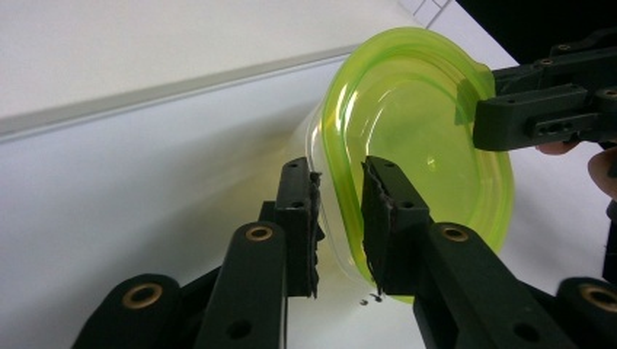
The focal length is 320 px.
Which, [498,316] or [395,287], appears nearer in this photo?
[498,316]

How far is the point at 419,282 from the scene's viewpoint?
7.5 cm

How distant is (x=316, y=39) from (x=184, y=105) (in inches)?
4.48

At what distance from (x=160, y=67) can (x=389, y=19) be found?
232 millimetres

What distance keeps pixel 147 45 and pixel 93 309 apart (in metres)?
0.12

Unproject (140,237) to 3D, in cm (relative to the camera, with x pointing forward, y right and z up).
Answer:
(12.7, -6.8, -2.5)

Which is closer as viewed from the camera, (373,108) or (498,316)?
(498,316)

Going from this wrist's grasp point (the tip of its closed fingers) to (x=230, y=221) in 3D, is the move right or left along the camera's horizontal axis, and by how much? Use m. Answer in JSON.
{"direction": "left", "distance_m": 0.046}

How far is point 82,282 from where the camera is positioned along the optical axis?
11.2cm

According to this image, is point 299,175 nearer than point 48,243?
Yes

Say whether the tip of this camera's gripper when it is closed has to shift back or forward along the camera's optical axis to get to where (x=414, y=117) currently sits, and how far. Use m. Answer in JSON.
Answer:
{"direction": "forward", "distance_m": 0.026}

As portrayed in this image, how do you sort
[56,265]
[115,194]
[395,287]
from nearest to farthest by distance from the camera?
[395,287], [56,265], [115,194]

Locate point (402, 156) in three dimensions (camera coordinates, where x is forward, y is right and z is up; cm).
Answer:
(14.0, 4.2, 0.8)

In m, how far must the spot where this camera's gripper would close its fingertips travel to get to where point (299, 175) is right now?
0.03

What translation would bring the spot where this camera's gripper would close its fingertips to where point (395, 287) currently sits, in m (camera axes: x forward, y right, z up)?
(-0.035, 0.012, -0.021)

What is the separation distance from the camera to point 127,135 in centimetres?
14.7

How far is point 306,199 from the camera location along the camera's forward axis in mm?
78

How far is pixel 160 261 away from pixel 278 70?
0.14 metres

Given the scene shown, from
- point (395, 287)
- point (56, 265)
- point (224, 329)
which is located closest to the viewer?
point (224, 329)

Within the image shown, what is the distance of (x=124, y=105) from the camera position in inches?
5.84

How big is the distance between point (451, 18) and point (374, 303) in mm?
417

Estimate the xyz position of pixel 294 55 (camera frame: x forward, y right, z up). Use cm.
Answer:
(21.1, -0.9, 7.9)

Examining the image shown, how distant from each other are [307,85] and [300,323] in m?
0.15

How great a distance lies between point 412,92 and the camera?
0.14 m

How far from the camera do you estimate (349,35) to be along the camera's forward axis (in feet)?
0.84

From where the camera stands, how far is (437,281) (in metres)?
0.06

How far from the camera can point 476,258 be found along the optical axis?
62mm
